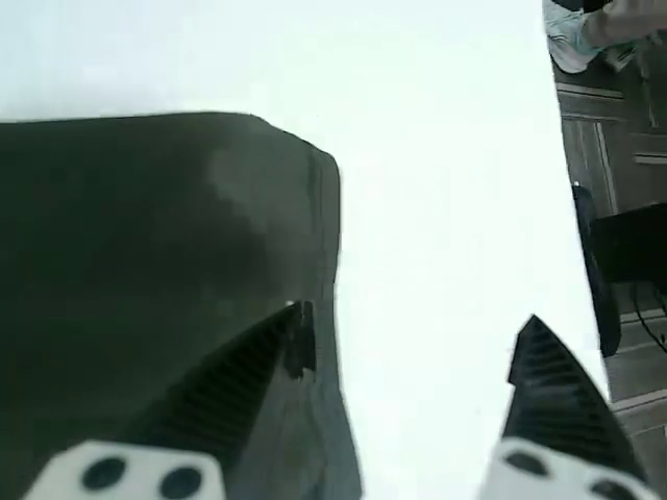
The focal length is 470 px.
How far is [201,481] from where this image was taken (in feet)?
0.233

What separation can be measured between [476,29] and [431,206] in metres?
0.149

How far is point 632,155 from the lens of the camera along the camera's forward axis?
1563 mm

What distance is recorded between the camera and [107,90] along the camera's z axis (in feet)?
0.823

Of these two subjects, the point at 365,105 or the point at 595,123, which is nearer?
the point at 365,105

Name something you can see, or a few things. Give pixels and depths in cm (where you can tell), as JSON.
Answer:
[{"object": "dark wooden floor", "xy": [614, 136], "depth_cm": 154.6}, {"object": "dark green folded shirt", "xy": [156, 241]}]

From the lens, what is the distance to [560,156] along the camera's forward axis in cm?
36.1

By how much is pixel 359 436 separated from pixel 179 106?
0.212 meters

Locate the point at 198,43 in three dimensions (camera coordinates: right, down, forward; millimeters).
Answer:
(-84, -120, 273)

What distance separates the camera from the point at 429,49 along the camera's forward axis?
0.335 m

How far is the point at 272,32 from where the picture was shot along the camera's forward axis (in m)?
0.292

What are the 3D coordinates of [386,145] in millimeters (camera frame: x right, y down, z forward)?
(28, -69, 307)

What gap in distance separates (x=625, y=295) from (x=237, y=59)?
150.0 cm

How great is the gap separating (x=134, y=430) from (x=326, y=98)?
25.1 cm

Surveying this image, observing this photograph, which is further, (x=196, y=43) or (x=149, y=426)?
(x=196, y=43)

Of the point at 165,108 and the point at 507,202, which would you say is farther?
the point at 507,202

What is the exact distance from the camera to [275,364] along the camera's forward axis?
106mm

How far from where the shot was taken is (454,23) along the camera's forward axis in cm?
34.7
